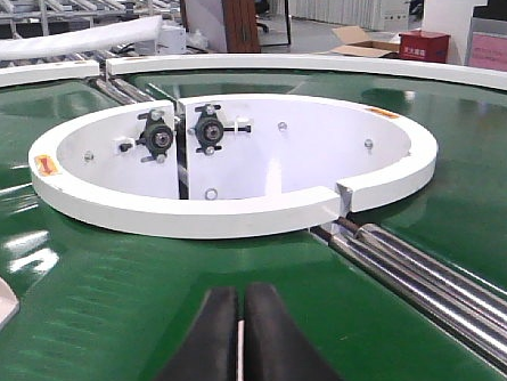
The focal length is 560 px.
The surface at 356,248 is 0.00 metres above the table.
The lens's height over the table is 0.31 metres.
